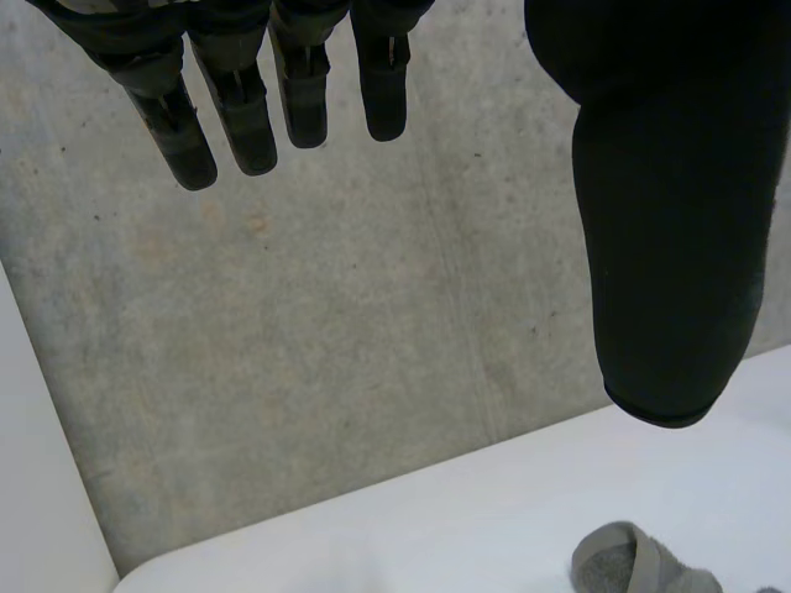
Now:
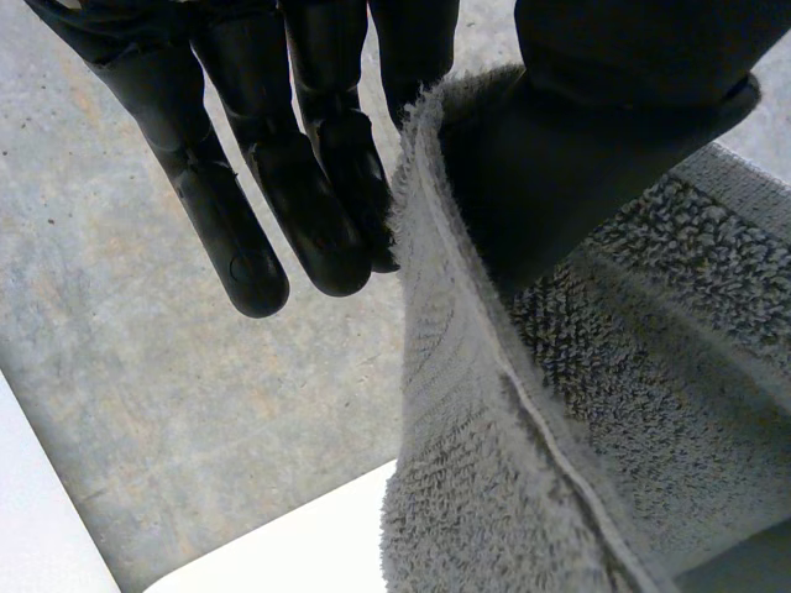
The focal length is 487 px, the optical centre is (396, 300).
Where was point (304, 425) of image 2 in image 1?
[303, 438]
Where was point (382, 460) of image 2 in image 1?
[371, 481]
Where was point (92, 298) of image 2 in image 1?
[124, 294]
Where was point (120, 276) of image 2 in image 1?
[153, 276]
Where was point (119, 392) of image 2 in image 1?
[137, 383]
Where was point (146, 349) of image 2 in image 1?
[167, 347]
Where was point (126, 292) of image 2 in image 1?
[156, 292]
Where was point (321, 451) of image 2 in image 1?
[316, 464]
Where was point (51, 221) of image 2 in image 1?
[96, 217]
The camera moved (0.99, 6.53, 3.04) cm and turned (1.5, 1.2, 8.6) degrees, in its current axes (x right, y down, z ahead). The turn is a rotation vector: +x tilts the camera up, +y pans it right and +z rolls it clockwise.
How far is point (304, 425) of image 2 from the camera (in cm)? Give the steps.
Match in image 1: (303, 438)
Lens distortion: small
With the camera's turn undone = (303, 438) rotated by (-1.5, -1.2, -8.6) degrees = (315, 466)
Shift in y = 466 - 425 = 41 px
Pixels from centre = 466 - 300 = 166 px
Depth = (focal length × move down - pixels from centre × move ahead) / shift = (487 × 6.53 - 166 × 3.04) / 41 = (3180.11 - 504.64) / 41 = 2675.47 / 41 = 65.3 cm
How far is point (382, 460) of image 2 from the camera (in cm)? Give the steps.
Match in image 1: (371, 481)
Lens distortion: small
With the camera's turn undone = (371, 481) rotated by (-1.5, -1.2, -8.6) degrees = (389, 498)
Shift in y = 498 - 460 = 38 px
Pixels from centre = 498 - 300 = 198 px
Depth = (focal length × move down - pixels from centre × move ahead) / shift = (487 × 6.53 - 198 × 3.04) / 38 = (3180.11 - 601.92) / 38 = 2578.19 / 38 = 67.8 cm
